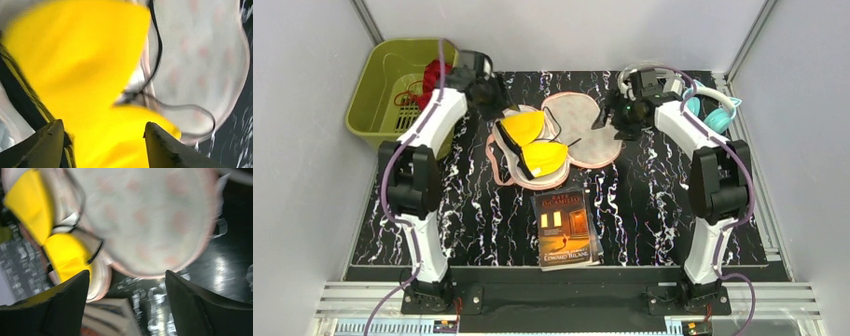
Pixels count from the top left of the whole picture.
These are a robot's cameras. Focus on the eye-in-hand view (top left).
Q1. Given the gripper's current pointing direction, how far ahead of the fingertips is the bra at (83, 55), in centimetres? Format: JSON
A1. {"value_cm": 10.0}

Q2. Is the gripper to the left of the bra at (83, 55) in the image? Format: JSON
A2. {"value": false}

